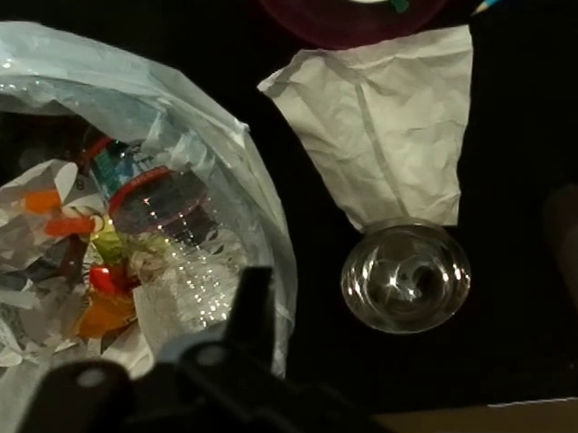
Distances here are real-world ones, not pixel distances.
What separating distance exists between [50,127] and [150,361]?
0.17 m

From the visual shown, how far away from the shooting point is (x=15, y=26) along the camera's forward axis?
37.2 cm

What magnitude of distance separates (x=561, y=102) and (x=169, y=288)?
1.287 ft

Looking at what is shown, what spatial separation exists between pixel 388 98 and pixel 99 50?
0.29 meters

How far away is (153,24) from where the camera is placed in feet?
1.92

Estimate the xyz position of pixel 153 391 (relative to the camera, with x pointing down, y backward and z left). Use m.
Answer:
(0.030, -0.115, 0.023)

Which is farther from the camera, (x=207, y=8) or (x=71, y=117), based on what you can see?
(x=207, y=8)

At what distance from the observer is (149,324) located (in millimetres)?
439

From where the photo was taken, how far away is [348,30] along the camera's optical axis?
0.56 m

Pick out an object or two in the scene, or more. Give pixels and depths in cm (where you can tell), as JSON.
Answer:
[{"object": "glass bowl", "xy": [405, 280]}, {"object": "crumpled napkin", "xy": [392, 113], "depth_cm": 60.0}]

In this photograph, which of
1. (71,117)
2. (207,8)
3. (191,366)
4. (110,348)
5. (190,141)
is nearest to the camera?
(191,366)

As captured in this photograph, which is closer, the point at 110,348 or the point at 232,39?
the point at 110,348

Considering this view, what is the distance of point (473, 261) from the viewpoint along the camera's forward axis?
0.67 m

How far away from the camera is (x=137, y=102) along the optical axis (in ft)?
1.11

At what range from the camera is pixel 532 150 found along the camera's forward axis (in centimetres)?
61.7

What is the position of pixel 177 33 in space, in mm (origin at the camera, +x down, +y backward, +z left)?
(-159, -586, 96)

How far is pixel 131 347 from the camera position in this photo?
1.648 feet

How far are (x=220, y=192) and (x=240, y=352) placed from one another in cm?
24.2
